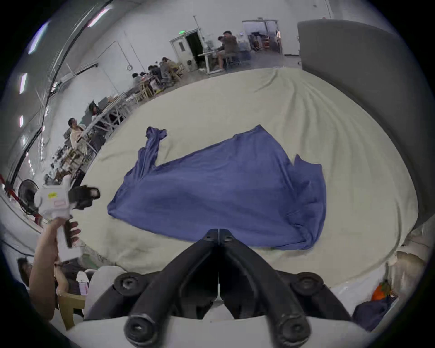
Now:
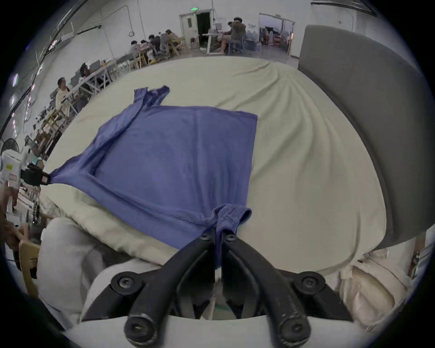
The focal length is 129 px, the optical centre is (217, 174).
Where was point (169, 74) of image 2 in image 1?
[186, 102]
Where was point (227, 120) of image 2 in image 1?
[275, 145]
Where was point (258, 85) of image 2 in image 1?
[282, 99]
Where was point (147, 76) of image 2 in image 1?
[163, 108]
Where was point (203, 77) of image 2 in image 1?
[225, 100]
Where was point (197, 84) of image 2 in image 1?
[223, 109]
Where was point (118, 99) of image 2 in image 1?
[141, 135]
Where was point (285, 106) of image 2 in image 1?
[316, 116]
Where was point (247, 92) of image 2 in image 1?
[278, 109]
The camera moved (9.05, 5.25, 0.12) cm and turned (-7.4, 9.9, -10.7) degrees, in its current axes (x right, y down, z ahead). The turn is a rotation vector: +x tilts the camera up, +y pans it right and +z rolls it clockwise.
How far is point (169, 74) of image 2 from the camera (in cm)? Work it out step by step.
Match in image 1: (186, 102)
Lens distortion: too large to triangulate
Estimated depth: about 61.8 cm
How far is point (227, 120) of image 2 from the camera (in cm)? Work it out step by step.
Match in image 1: (275, 145)
Lens distortion: too large to triangulate
Estimated depth: about 33.4 cm
